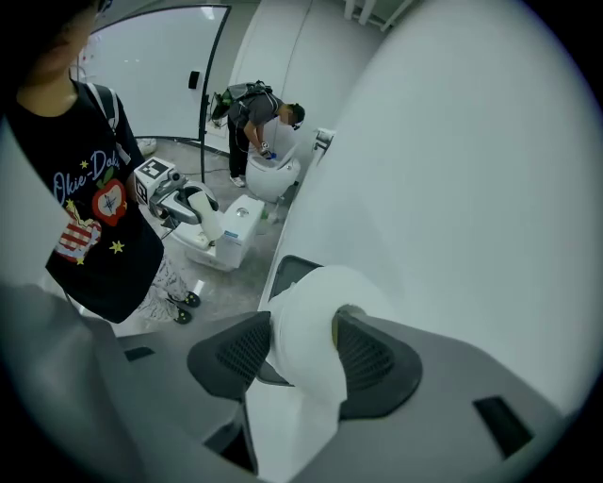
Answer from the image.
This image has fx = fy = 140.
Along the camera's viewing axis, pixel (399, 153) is 195 mm out.
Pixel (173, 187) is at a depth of 228 mm.
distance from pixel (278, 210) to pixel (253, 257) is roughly 637 mm
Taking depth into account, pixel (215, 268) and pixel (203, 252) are 336 mm apart.
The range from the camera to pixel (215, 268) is 1130 mm.
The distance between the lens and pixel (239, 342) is 62 mm.
